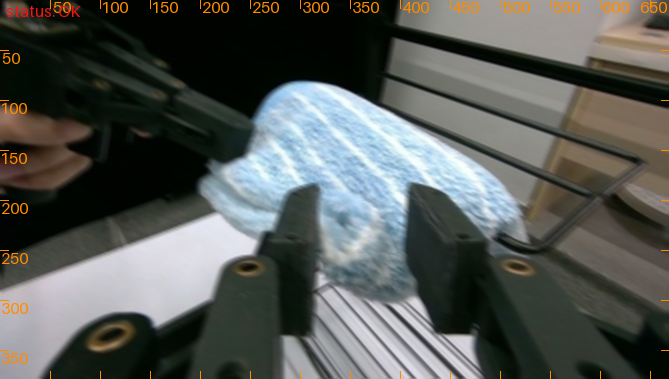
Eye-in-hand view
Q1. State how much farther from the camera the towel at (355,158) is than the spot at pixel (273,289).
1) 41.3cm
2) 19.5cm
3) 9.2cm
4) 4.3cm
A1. 3

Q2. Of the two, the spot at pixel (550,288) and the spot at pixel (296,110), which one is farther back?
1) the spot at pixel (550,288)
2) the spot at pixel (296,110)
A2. 2

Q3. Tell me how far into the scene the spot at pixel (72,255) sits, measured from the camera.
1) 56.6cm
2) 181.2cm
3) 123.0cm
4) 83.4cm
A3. 3

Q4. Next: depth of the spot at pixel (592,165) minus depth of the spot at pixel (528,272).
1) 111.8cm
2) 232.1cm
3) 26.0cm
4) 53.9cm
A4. 1

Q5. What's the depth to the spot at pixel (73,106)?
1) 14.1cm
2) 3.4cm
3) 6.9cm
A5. 1

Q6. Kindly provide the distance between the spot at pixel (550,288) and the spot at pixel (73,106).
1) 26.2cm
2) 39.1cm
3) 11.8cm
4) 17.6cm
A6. 4

